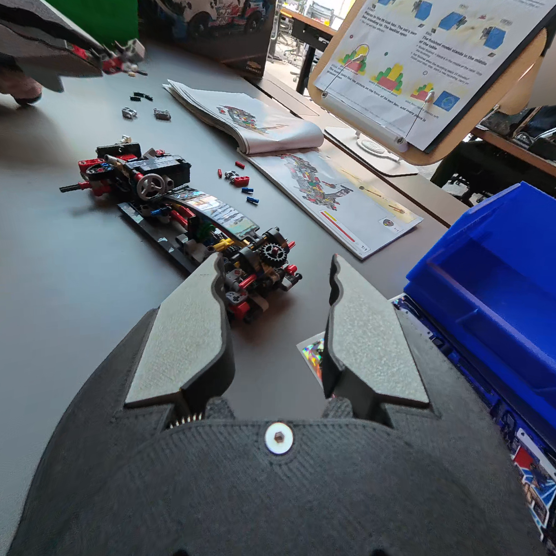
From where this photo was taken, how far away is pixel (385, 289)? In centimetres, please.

~26.8 cm

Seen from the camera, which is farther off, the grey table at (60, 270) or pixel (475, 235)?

pixel (475, 235)

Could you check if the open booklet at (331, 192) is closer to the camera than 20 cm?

no

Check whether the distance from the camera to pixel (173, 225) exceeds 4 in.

yes

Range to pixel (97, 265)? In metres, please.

~0.188 m

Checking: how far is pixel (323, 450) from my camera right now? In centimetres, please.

~4.8 cm

